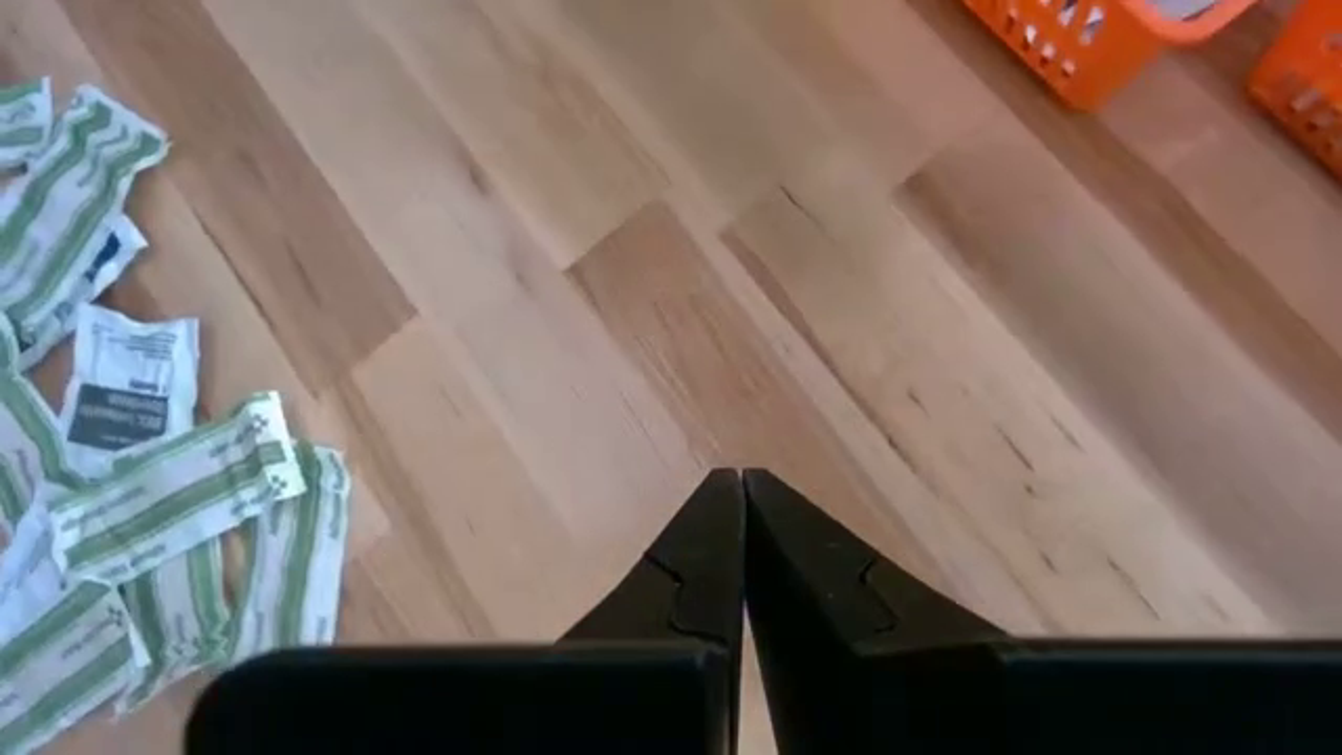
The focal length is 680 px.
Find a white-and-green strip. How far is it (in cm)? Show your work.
Pixel: (189, 489)
Edge pixels: (55, 557), (291, 437)
Apparent size = √((291 − 55)² + (557 − 437)²) = 265 px
True size ≈ 8.5 cm
Distance from the camera = focal length × true size ÷ apparent size = 680 × 8.5 ÷ 265 = 21.8 cm
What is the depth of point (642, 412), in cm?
20.2
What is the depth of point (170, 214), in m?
0.23
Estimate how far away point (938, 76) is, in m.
0.20
